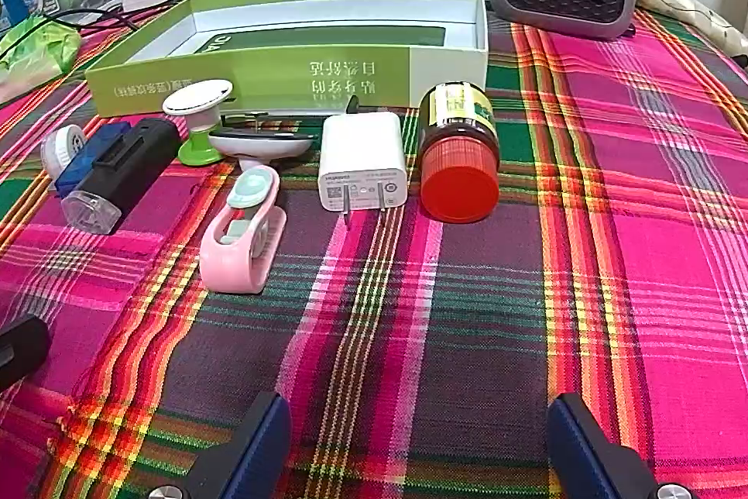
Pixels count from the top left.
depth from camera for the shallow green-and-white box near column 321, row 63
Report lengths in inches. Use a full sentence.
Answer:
In this image, the depth of the shallow green-and-white box near column 321, row 63 is roughly 8.5 inches.
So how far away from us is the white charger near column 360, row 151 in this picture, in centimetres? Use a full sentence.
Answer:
The white charger near column 360, row 151 is at a depth of 17.2 centimetres.
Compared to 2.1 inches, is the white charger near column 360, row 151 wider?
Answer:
No
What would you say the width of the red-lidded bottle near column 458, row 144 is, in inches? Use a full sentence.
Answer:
The physical width of the red-lidded bottle near column 458, row 144 comes out to 1.1 inches.
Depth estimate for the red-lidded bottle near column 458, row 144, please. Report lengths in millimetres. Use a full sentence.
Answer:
The red-lidded bottle near column 458, row 144 lies at roughly 159 millimetres from the camera.
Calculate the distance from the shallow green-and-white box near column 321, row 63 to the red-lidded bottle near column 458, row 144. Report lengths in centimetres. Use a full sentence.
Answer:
A straight line from the shallow green-and-white box near column 321, row 63 to the red-lidded bottle near column 458, row 144 would be 10.2 centimetres long.
